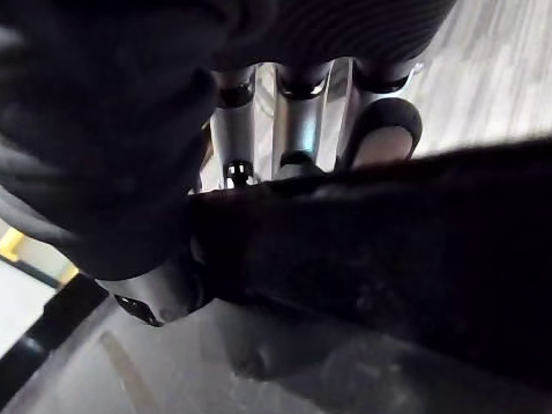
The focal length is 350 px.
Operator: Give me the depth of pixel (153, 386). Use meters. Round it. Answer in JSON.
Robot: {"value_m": 0.11}
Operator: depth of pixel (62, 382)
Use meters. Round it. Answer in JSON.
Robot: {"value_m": 0.15}
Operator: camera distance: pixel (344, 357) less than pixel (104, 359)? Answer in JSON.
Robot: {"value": true}
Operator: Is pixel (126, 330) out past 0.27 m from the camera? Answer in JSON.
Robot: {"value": false}
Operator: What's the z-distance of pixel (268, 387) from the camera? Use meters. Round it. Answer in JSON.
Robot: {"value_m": 0.09}
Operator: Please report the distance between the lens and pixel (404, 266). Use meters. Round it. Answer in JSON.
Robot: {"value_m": 0.07}
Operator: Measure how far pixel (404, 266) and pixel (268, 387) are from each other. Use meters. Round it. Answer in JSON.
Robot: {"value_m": 0.05}
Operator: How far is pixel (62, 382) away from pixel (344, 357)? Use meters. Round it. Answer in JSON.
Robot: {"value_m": 0.14}
